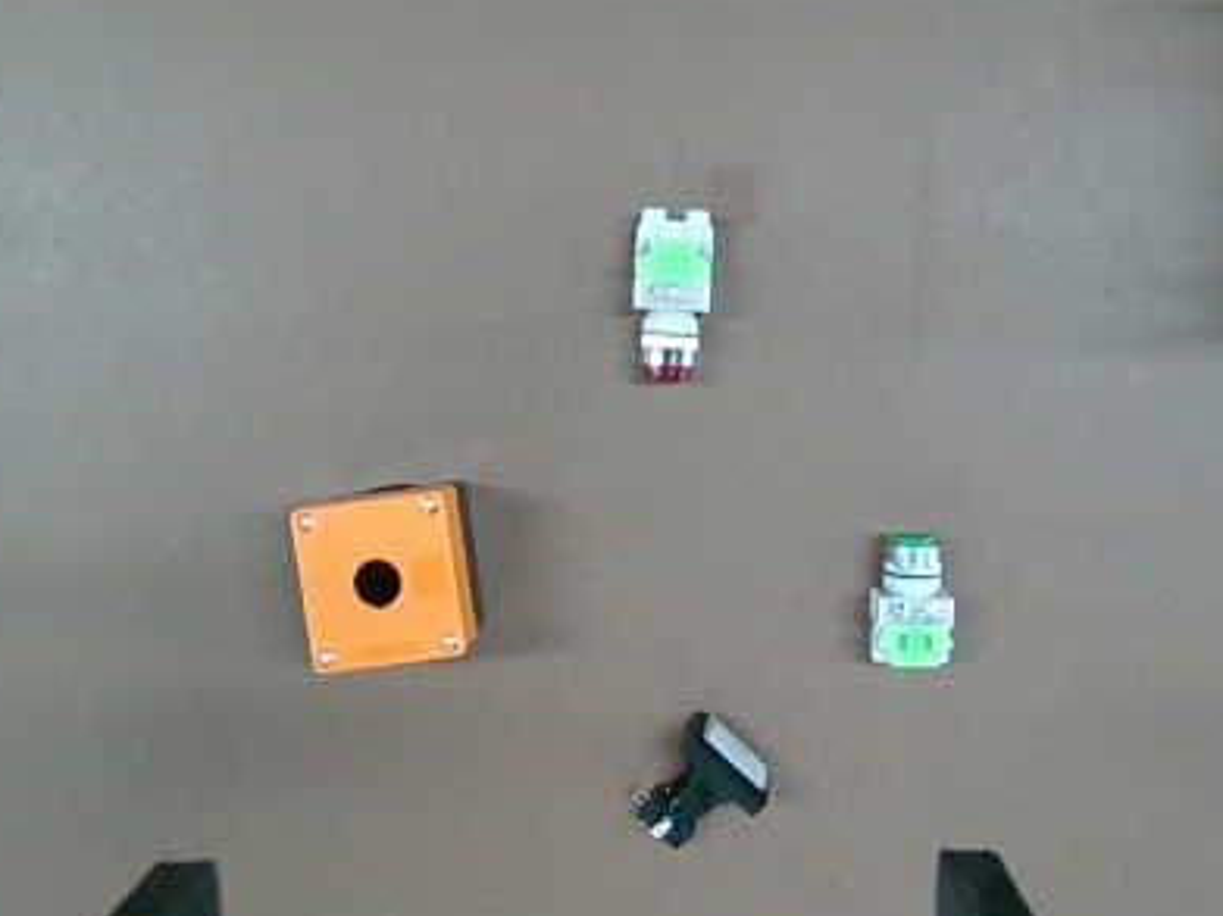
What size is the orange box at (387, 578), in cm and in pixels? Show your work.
True size ≈ 7.9 cm
Edge pixels: (375, 493), (399, 664)
Apparent size = sqrt((399 - 375)^2 + (664 - 493)^2) = 173 px
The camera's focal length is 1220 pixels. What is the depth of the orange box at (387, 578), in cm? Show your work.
Distance = focal length * true size / apparent size = 1220 * 7.9 / 173 = 55.7 cm
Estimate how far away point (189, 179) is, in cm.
60.6
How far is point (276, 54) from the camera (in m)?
0.603
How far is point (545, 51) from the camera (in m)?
0.602
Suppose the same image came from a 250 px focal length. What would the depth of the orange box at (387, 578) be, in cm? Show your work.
Distance = focal length * true size / apparent size = 250 * 7.9 / 173 = 11.4 cm
